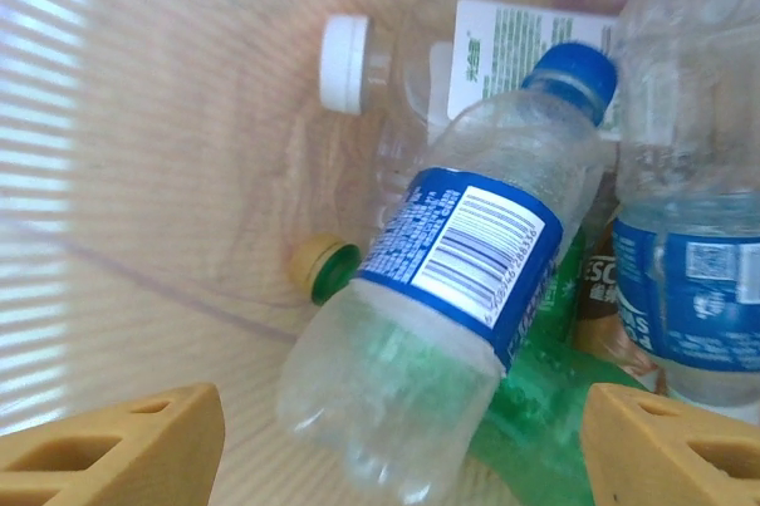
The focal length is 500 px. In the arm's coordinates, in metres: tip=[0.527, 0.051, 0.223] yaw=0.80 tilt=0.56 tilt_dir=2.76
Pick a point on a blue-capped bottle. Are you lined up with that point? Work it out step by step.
Blue-capped bottle: pixel (392, 376)
Where the gripper would land: (435, 364)
Error right in the picture ~ -0.011 m
Error up in the picture ~ -0.003 m
Picture right, in the arm's axes = (cos(yaw), sin(yaw)) = (cos(0.80), sin(0.80)) = (0.697, 0.717)
Picture up, in the arm's axes = (-sin(yaw), cos(yaw)) = (-0.717, 0.697)
Move = error right * picture right + error up * picture up = -0.011 * (0.697, 0.717) + (-0.003) * (-0.717, 0.697) = (-0.006, -0.010) m
Goal = tip + move = (0.527, 0.051) + (-0.006, -0.010) = (0.521, 0.041) m
Length of the move = sqrt((-0.006)**2 + (-0.010)**2) = 0.012 m
Lined up (within 0.02 m)? 0.012 < 0.02, so yes
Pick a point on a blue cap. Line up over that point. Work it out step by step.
Blue cap: pixel (575, 60)
Where the gripper would land: (435, 364)
Error right in the picture ~ 0.041 m
Error up in the picture ~ 0.096 m
Picture right, in the arm's axes = (cos(yaw), sin(yaw)) = (cos(0.80), sin(0.80)) = (0.697, 0.717)
Picture up, in the arm's axes = (-sin(yaw), cos(yaw)) = (-0.717, 0.697)
Move = error right * picture right + error up * picture up = 0.041 * (0.697, 0.717) + 0.096 * (-0.717, 0.697) = (-0.040, 0.096) m
Goal = tip + move = (0.527, 0.051) + (-0.040, 0.096) = (0.487, 0.147) m
Length of the move = sqrt((-0.040)**2 + 0.096**2) = 0.104 m
Lined up to begin with (within 0.02 m)? 0.104 >= 0.02, so no
